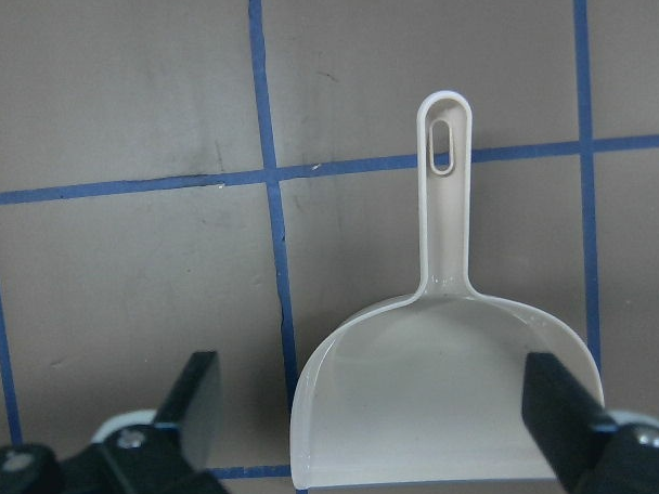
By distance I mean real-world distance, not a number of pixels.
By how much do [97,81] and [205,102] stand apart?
89mm

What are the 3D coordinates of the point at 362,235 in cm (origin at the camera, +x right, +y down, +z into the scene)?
(2.6, -0.9, 38.8)

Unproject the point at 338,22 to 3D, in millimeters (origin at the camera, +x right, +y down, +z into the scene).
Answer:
(7, -172, 384)

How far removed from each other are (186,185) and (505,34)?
0.886ft

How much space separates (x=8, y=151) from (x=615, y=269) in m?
0.484

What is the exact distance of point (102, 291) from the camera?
402 mm

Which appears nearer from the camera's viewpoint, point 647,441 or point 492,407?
point 647,441

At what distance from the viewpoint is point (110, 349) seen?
0.403m

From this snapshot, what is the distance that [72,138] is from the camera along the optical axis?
39.9cm

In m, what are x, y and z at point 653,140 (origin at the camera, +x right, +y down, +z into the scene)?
(0.243, -0.080, 0.373)

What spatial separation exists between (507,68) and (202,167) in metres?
0.246

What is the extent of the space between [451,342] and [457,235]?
0.083 metres

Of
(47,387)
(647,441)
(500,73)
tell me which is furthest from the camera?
(47,387)

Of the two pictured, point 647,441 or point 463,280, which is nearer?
point 647,441

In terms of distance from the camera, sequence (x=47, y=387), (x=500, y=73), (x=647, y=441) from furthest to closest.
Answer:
(x=47, y=387) > (x=500, y=73) > (x=647, y=441)

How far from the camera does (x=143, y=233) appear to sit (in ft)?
1.306

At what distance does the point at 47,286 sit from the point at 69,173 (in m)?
0.093

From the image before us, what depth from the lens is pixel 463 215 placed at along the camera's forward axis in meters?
0.382

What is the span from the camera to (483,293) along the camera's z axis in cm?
38.4

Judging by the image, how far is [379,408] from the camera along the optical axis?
392 mm

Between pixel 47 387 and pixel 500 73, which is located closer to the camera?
pixel 500 73

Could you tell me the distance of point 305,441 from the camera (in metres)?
0.395

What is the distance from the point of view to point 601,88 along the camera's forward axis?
374 millimetres
